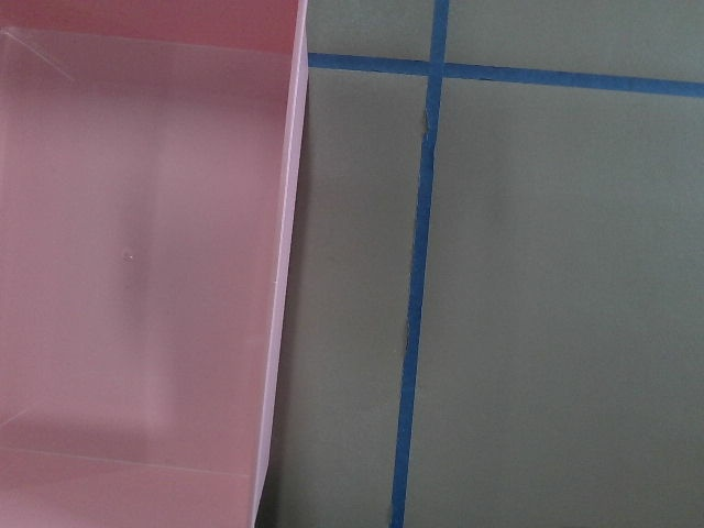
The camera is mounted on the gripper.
Give me the depth of the surface at (171, 48). Answer in m. Digits only.
0.357

How far away does the surface at (39, 32) sit from the point where this was shot (m)? Digits only.
0.356

Would you say the surface at (499, 140) lies more than 0.5 metres from where the camera is? True or false?
False

In this image, is the surface at (505, 171) over 0.3 metres away from the camera? True or false?
True

Can you measure the surface at (499, 140) to the surface at (53, 147) (m)? Digits only.
0.317

